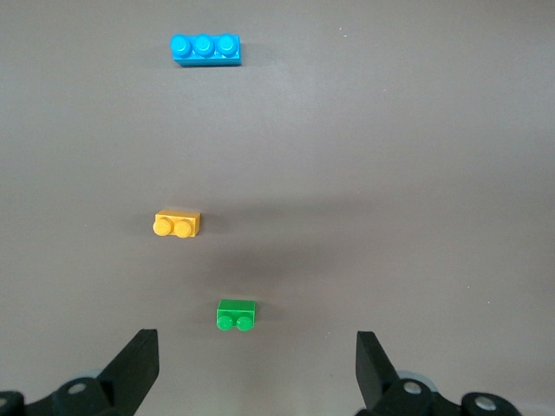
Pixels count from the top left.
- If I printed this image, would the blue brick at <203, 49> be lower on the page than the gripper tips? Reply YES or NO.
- NO.
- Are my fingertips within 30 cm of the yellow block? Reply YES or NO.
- NO
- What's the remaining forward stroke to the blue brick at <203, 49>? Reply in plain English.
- Moving straight along its axis, the tool tip reaches the level of the blue brick at <203, 49> after 32.0 cm.
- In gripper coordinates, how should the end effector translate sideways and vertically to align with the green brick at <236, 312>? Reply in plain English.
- The in-plane displacement from the gripper axis to the green brick at <236, 312> amounts to 6.4 cm to the left and 14.1 cm down.
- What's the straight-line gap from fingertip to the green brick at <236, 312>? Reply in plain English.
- The straight-line distance between the gripper tips and the green brick at <236, 312> is 41.6 cm.
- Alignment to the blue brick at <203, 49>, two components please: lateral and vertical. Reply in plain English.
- Lining up the fingers on the blue brick at <203, 49> means moving them 9.6 cm to the left and 25.8 cm up.
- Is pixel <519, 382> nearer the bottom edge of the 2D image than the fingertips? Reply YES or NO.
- YES.
